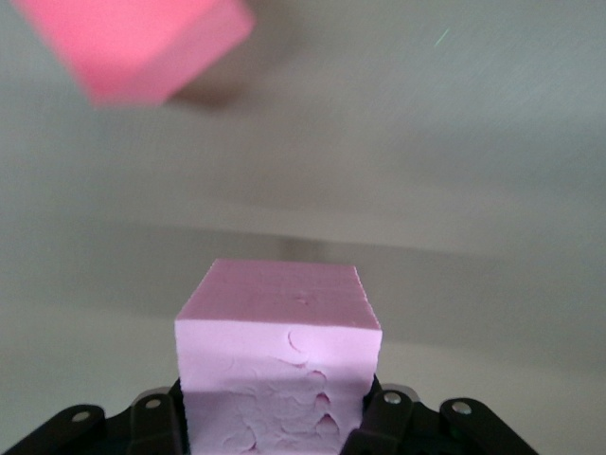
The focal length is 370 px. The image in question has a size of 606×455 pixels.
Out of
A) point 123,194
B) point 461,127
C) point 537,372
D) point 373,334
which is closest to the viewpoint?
point 373,334

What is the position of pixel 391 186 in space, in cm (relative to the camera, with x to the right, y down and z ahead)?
(4.7, -2.3, 20.0)

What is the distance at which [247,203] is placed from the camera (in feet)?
0.685

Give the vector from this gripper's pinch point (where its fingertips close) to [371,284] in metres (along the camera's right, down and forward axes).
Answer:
(0.051, -0.026, 0.057)

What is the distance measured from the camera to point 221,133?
0.197 metres

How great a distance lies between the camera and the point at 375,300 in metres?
0.224

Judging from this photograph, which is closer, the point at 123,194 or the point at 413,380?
the point at 123,194

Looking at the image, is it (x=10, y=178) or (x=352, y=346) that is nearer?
(x=352, y=346)

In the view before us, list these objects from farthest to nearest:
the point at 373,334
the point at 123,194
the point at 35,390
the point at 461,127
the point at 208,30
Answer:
the point at 35,390 → the point at 123,194 → the point at 461,127 → the point at 208,30 → the point at 373,334

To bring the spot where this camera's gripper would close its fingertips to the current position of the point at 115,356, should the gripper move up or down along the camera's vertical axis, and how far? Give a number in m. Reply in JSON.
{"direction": "down", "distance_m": 0.028}

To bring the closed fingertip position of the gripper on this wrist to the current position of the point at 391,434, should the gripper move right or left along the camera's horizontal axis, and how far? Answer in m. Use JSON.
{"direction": "right", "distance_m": 0.032}

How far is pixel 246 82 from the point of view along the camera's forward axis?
7.38 inches

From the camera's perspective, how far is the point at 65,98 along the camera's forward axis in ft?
0.642

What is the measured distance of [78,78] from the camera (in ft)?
0.630

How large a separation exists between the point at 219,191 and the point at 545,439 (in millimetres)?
275

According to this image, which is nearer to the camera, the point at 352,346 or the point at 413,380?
the point at 352,346

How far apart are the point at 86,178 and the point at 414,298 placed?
0.205 meters

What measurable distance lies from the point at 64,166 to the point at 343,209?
161 mm

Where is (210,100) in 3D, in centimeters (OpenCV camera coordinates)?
(-5.0, -6.8, 19.1)

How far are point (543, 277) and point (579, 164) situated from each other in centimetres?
6.6

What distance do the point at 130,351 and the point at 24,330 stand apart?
0.075 m

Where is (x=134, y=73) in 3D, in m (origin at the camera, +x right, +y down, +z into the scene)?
(-0.063, -0.058, 0.135)

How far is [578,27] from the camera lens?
17.0 cm

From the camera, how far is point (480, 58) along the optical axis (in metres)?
0.177

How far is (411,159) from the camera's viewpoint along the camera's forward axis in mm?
195

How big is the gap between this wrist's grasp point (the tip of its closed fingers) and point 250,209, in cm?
8.7

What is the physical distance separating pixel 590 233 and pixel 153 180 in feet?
0.809
